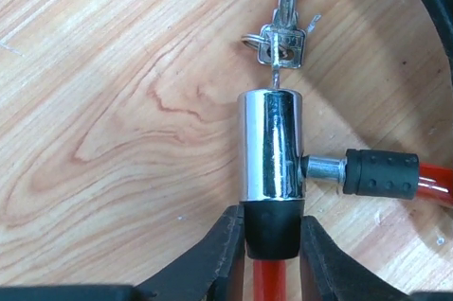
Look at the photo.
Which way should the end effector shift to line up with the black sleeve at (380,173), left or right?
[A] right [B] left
A
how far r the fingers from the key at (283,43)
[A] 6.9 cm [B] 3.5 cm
A
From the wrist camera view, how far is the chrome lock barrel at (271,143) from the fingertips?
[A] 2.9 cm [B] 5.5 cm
A
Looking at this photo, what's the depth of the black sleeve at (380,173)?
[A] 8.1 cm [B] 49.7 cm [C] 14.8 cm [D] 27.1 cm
C
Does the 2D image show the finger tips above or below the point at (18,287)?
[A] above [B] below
A
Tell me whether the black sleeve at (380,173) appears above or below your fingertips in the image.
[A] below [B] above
B
